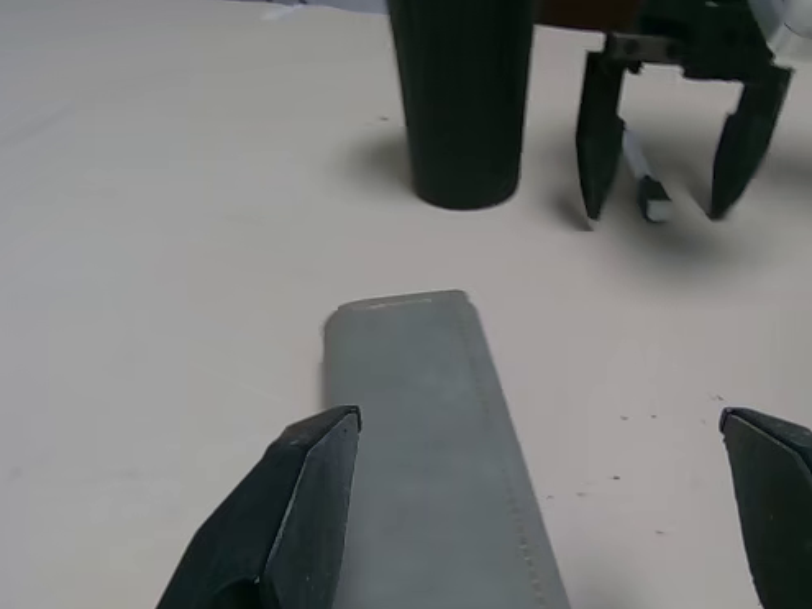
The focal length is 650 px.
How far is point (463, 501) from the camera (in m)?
0.172
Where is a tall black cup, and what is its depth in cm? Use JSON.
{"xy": [465, 45], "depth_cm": 28.2}
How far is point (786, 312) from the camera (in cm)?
27.8
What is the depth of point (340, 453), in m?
0.114
